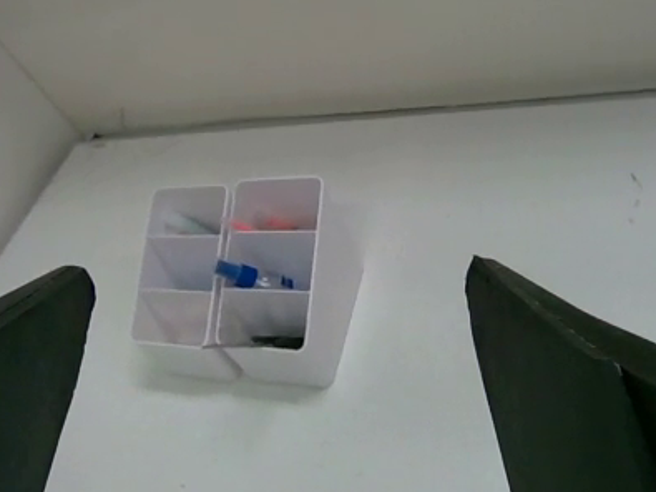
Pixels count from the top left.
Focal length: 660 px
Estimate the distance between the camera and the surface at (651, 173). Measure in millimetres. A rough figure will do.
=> 642
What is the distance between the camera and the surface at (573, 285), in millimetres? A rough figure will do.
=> 599
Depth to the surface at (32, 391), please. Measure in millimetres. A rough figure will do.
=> 117
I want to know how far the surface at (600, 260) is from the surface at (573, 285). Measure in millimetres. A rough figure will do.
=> 35
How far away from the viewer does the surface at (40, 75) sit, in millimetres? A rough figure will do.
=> 998
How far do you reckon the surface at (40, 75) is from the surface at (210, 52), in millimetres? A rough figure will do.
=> 329
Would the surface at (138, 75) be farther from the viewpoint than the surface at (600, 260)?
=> Yes
